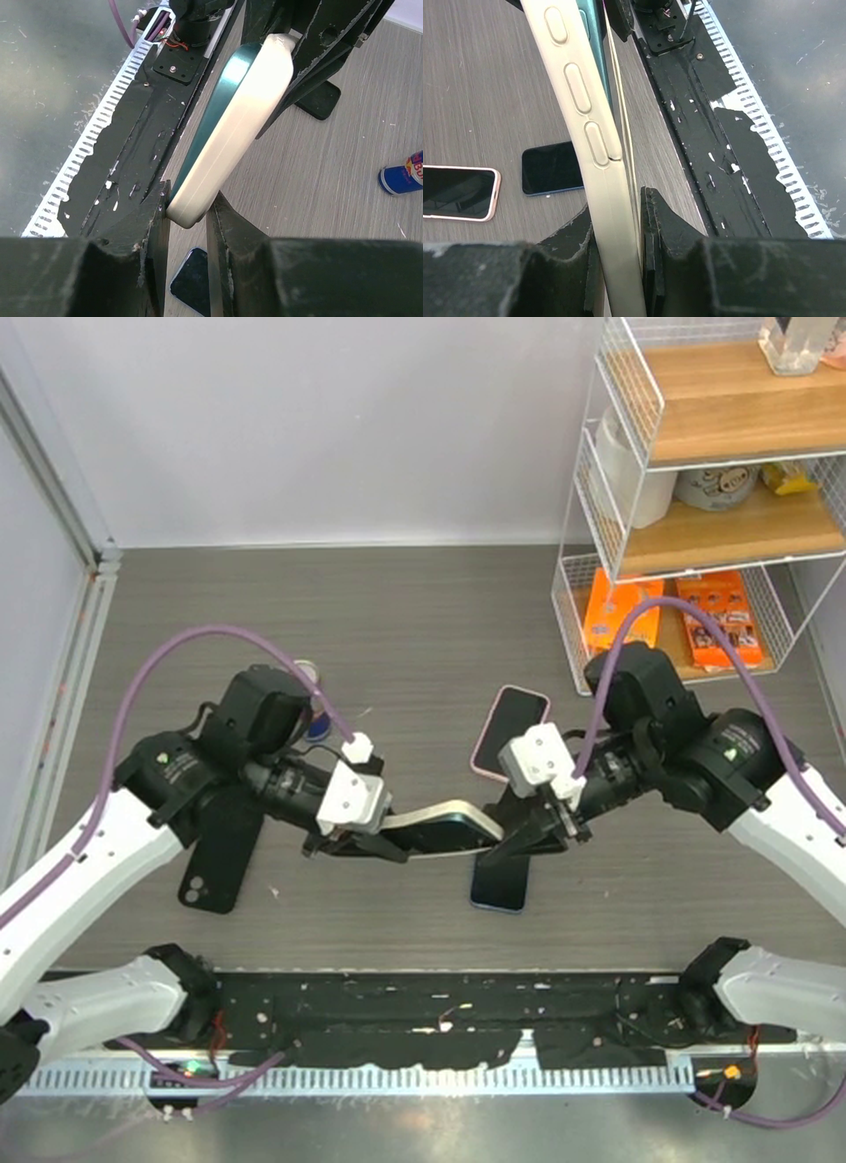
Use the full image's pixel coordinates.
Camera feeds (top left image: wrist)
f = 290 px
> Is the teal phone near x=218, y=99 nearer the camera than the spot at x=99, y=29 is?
yep
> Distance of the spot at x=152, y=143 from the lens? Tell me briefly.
Roughly 44.0 centimeters from the viewpoint.
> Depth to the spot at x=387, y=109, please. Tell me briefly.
That's 53.7 centimeters.
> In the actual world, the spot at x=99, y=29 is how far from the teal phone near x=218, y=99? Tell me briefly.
About 48.4 centimeters, straight-line.
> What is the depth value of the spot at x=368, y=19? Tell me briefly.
Depth: 16.1 centimeters.
